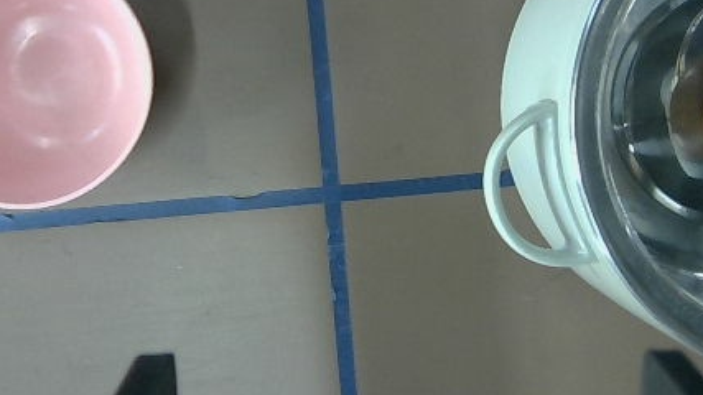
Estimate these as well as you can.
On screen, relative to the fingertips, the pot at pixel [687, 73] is higher.
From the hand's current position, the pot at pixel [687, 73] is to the right.
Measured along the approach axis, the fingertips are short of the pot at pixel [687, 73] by 25.2 centimeters.
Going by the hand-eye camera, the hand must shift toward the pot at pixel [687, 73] up.
